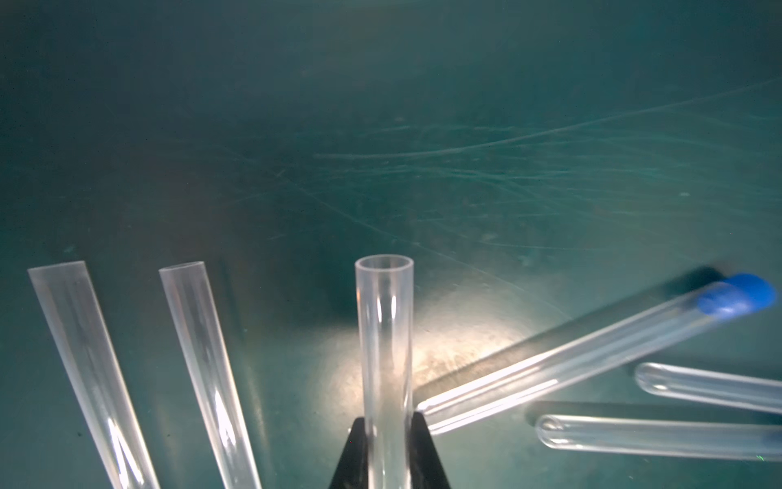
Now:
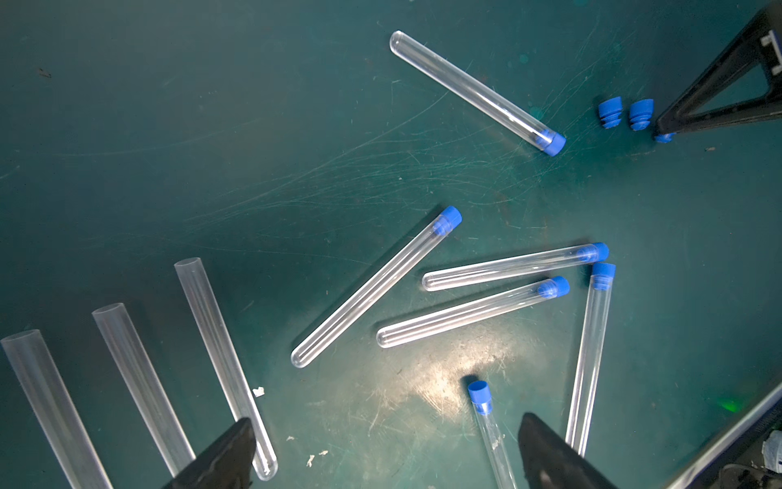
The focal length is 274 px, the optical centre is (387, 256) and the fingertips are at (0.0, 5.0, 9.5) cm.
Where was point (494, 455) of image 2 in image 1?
out of view
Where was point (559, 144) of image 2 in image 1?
out of view
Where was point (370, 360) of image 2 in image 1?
[510, 445]
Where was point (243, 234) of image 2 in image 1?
[401, 210]
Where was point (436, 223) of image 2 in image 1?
[716, 294]
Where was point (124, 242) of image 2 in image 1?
[219, 167]
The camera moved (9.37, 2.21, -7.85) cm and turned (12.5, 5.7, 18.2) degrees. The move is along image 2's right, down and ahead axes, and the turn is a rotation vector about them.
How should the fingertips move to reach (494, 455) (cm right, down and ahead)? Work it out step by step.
Same point in image 1: out of view, so can't triangulate
Depth by eye ≈ 21.9 cm
Right of the camera ≈ 8.6 cm
Down from the camera ≈ 14.8 cm
Offset = (right, down, depth) - fingertips = (8.6, 14.8, 21.9) - (0.0, 5.0, 9.5) = (8.6, 9.8, 12.4) cm
Between the fingers? no
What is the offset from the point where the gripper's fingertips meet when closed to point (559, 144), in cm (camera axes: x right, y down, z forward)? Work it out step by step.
Same point in image 1: out of view, so can't triangulate
Depth by eye ≈ 22.2 cm
Right of the camera ≈ 14.0 cm
Down from the camera ≈ -8.5 cm
Offset = (right, down, depth) - fingertips = (14.0, -8.5, 22.2) - (0.0, 5.0, 9.5) = (14.0, -13.5, 12.7) cm
Between the fingers? no
